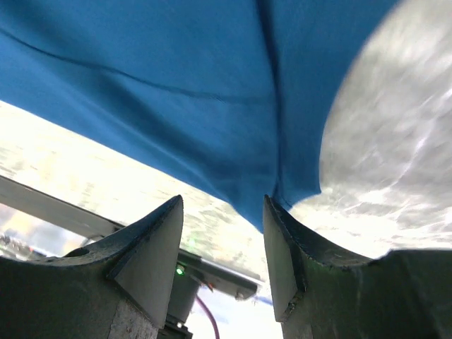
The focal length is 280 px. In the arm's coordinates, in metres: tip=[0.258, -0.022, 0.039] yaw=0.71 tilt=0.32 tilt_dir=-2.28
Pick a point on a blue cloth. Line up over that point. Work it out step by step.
Blue cloth: pixel (214, 92)
Where the gripper would land: (233, 173)
Gap right in the picture ≈ -0.010 m
Gap up in the picture ≈ 0.053 m
Picture right, in the arm's axes = (cos(yaw), sin(yaw)) = (cos(0.71), sin(0.71)) = (0.758, 0.652)
Picture up, in the arm's axes = (-sin(yaw), cos(yaw)) = (-0.652, 0.758)
Move = gap right × picture right + gap up × picture up = -0.010 × (0.758, 0.652) + 0.053 × (-0.652, 0.758) = (-0.042, 0.034) m
Goal = tip + move = (0.258, -0.022) + (-0.042, 0.034) = (0.216, 0.012) m
Length of the move = √((-0.042)² + 0.034²) = 0.054 m
Lined up before the move (within 0.02 m)? 0.054 ≥ 0.02, so no
